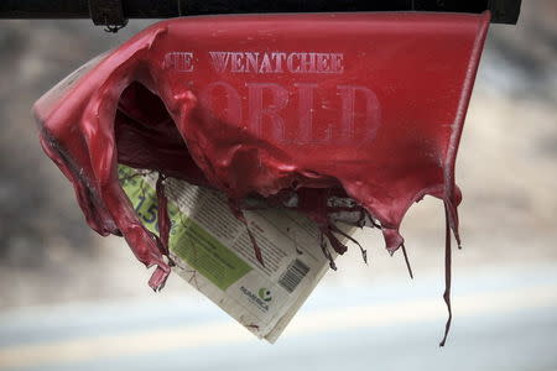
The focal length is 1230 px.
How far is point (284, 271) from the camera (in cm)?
127.8
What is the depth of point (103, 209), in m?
1.158
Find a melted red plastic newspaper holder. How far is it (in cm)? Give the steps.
Location: (272, 116)
Opposite edges: (42, 135), (466, 102)
Size in the image = sqrt((466 - 42)**2 + (135 - 102)**2) = 425 px
Real size ~ 38.8 cm
Distance from the camera = focal length * real size / size in the image = 1230 * 38.8 / 425 = 112.3 cm
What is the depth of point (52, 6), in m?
1.238
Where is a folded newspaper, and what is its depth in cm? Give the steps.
Location: (233, 251)
Opposite edges: (119, 174), (307, 296)
Size in the image = sqrt((307 - 119)**2 + (296 - 174)**2) = 224 px
Real size ~ 23.4 cm
Distance from the camera = focal length * real size / size in the image = 1230 * 23.4 / 224 = 128.5 cm
